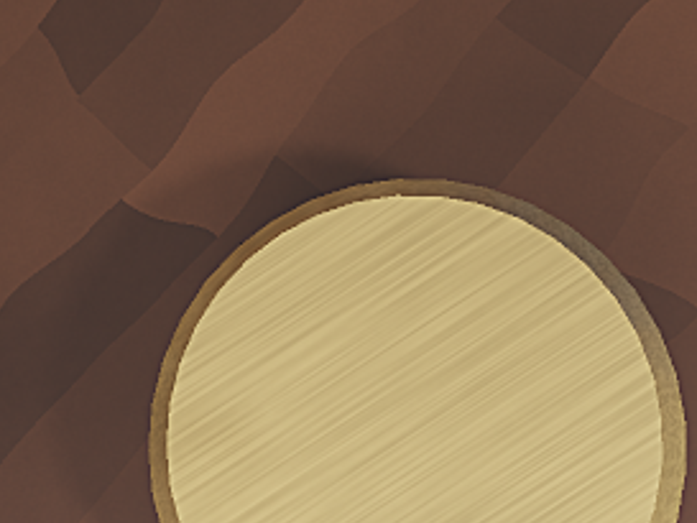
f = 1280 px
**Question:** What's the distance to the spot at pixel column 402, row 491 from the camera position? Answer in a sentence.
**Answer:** The depth of the spot at pixel column 402, row 491 is 197 millimetres.

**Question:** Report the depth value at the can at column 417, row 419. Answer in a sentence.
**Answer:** The range from the camera to the can at column 417, row 419 is 200 millimetres.

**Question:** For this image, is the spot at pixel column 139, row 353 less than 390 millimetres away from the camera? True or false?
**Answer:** True

